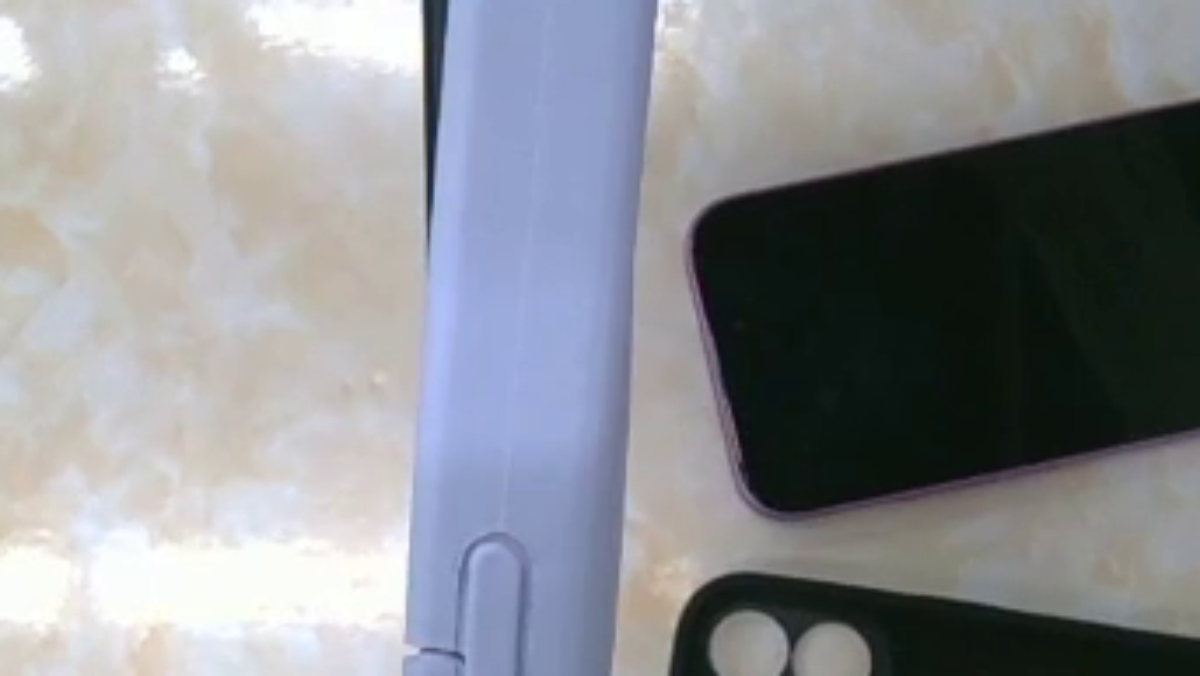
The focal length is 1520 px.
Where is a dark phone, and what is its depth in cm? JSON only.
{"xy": [988, 309], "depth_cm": 32.3}
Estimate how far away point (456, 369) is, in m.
0.087
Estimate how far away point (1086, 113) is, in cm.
33.3
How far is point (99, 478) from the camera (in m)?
0.336
